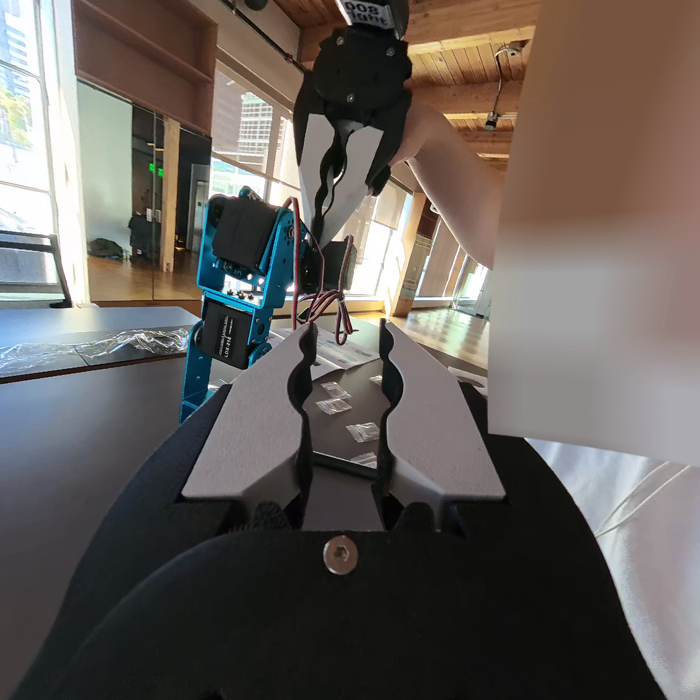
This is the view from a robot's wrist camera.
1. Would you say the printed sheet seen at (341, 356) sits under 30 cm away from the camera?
no
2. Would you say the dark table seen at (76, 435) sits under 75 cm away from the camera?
yes
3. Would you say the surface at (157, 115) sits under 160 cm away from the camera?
no
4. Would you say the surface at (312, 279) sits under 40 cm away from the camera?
yes
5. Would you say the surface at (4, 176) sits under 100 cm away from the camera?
no
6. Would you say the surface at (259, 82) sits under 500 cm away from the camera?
yes
